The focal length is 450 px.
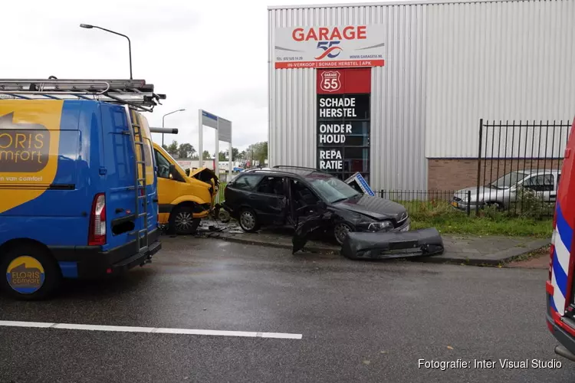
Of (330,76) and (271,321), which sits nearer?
(271,321)

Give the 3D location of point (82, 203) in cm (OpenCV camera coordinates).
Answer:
(-230, 13, 503)

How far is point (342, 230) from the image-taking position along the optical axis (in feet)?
28.4

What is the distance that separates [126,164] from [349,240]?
159 inches

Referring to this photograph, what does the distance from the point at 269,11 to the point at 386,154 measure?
23.7 feet

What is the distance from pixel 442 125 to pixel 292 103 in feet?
19.4

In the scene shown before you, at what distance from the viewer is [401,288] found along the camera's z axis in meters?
6.04

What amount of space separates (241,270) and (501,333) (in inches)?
155

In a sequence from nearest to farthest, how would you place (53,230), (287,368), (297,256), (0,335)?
(287,368)
(0,335)
(53,230)
(297,256)

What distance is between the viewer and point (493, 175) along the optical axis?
1664cm

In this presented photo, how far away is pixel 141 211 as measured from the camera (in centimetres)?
603

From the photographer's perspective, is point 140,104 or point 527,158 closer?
point 140,104

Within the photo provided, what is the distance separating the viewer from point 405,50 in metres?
17.4

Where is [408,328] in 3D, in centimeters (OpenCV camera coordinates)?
(121, 138, 450)

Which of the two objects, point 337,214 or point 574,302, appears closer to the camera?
point 574,302

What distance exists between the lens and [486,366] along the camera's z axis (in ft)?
12.1

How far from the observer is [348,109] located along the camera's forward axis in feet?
57.4

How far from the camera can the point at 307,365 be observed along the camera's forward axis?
3688 mm

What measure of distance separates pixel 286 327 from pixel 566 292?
8.29ft

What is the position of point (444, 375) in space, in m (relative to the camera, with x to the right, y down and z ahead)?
(1.23, 1.45, 3.53)

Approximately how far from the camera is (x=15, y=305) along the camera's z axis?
17.0ft

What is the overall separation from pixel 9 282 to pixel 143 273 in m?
1.88

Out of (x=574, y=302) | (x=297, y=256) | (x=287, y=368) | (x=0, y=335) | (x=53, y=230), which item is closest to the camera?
(x=574, y=302)
